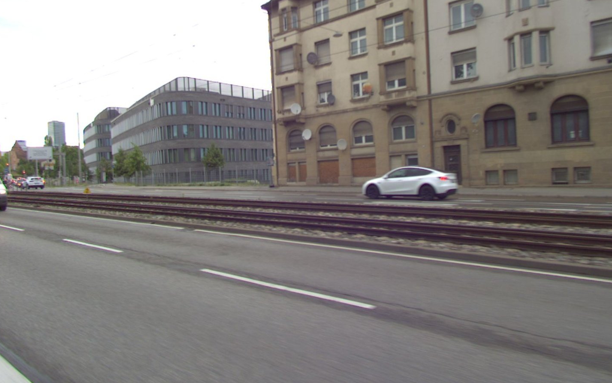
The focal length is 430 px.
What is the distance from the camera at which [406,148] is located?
3007 cm

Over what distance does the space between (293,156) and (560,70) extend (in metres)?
20.1

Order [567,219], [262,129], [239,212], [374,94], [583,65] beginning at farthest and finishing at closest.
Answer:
[262,129] > [374,94] > [583,65] > [239,212] > [567,219]

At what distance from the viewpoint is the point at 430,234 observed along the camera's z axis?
10.2m

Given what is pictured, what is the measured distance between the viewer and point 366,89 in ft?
103

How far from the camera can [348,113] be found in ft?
108

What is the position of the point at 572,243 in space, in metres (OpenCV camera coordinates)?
(5.05, 0.95, 8.32)

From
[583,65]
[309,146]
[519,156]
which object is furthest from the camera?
[309,146]

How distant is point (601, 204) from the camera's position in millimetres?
16556

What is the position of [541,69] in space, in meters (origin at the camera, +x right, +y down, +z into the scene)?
(13.18, -6.63, 24.10)

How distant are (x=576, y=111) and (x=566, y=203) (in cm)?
923

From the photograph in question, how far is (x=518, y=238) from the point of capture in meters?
8.90

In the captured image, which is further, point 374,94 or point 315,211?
point 374,94

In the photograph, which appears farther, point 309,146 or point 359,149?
point 309,146

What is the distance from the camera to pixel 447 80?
27.9 m

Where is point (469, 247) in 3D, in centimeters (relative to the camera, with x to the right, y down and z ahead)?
(292, 98, 782)

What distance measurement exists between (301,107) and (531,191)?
60.6 feet

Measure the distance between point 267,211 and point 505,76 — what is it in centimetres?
1798

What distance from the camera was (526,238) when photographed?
8.86m

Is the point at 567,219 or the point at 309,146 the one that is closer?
the point at 567,219

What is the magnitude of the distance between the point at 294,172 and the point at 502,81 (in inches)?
696

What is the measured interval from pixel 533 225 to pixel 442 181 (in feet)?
28.9

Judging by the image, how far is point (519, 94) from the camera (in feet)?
83.1
